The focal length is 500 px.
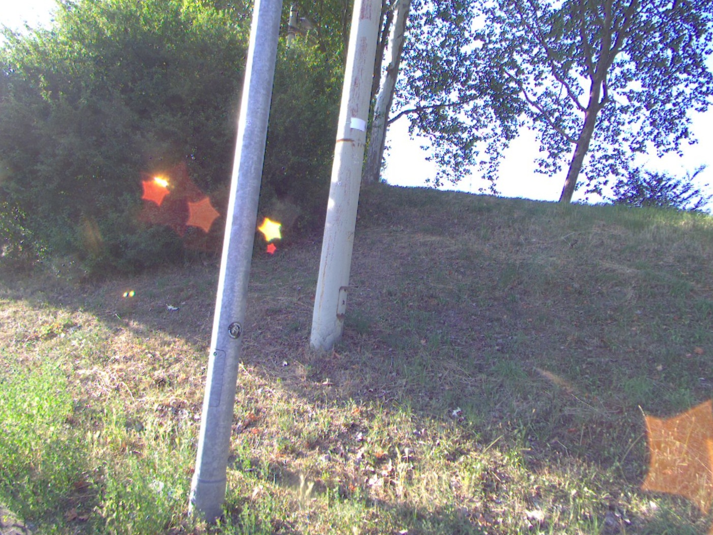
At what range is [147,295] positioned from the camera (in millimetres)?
7601

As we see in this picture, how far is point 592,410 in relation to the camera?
4.28 metres

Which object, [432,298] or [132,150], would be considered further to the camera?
[132,150]

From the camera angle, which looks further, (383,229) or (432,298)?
(383,229)

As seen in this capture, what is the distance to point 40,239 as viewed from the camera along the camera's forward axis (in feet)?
27.3

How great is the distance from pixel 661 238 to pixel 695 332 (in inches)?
143

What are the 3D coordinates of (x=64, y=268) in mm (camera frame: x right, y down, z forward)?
(-4935, 7, 8406)

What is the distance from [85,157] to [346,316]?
17.9ft

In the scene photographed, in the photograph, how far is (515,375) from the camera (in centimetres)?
496

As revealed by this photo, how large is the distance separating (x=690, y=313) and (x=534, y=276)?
206 centimetres

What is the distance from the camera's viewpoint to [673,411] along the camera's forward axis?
4.28 m

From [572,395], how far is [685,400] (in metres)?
0.89

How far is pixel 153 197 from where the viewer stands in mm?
9298

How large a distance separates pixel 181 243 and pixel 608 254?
7.43 metres

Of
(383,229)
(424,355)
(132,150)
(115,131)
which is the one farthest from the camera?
(383,229)

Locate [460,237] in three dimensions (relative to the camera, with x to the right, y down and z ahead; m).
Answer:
(2.05, -0.55, 9.96)

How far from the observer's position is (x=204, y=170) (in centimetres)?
930

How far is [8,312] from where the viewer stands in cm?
747

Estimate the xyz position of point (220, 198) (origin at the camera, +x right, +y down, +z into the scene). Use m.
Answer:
(-2.45, -1.20, 9.03)

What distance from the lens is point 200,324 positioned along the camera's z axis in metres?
6.45

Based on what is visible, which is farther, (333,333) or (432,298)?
(432,298)

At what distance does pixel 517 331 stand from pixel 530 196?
677 cm

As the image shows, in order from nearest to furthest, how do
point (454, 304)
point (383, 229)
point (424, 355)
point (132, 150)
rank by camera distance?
1. point (424, 355)
2. point (454, 304)
3. point (132, 150)
4. point (383, 229)
